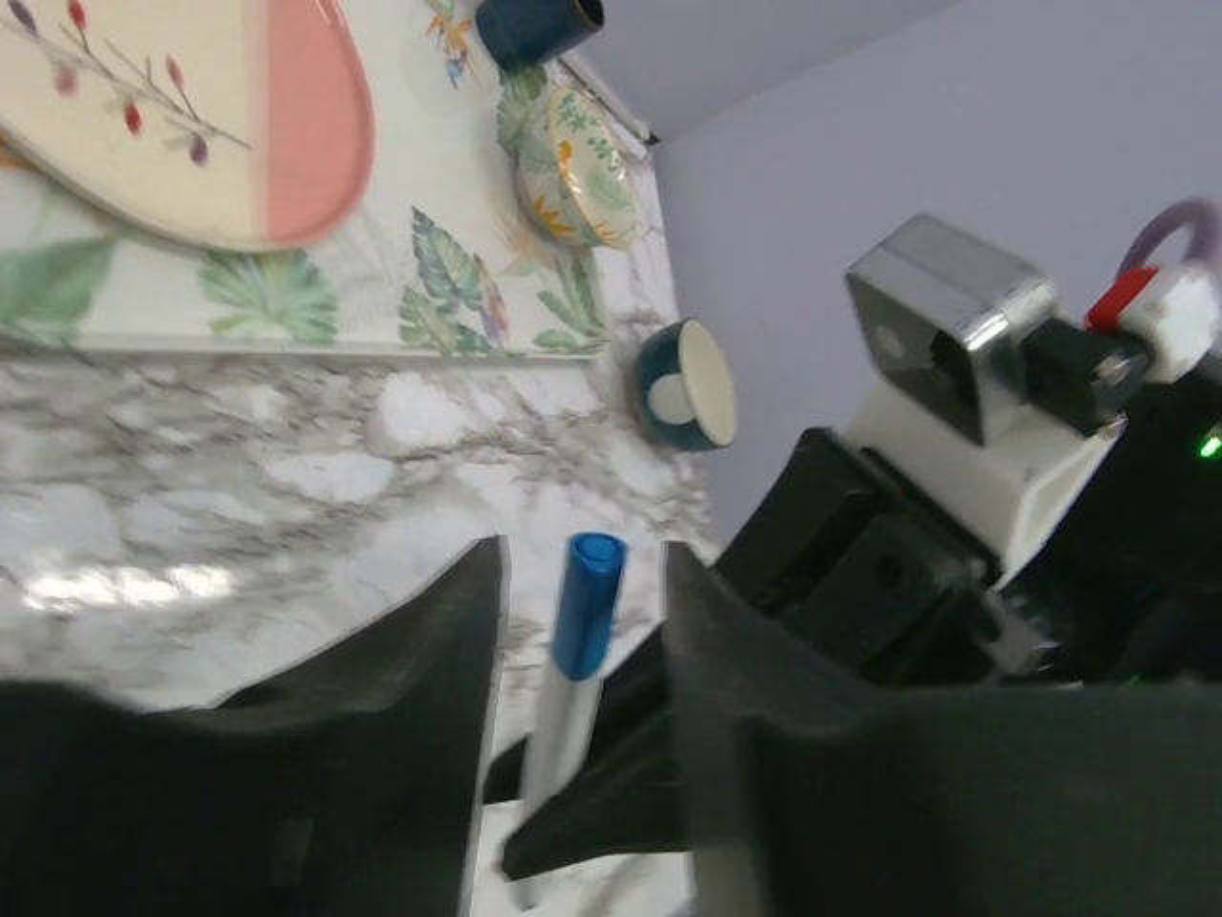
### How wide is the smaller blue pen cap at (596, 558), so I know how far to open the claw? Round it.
About 1 cm, judging by the image.

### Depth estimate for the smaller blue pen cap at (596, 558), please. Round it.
Around 14 cm.

